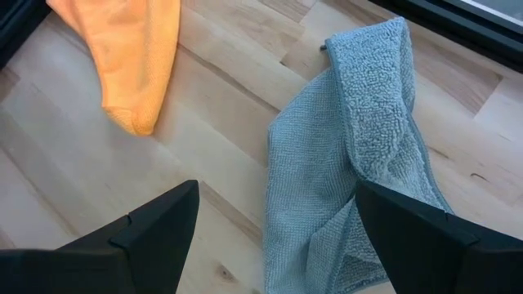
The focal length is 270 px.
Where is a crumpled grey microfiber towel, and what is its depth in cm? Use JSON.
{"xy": [359, 171], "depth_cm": 17.5}
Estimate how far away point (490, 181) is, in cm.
20.0
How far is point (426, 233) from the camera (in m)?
0.07
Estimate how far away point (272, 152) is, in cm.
20.1
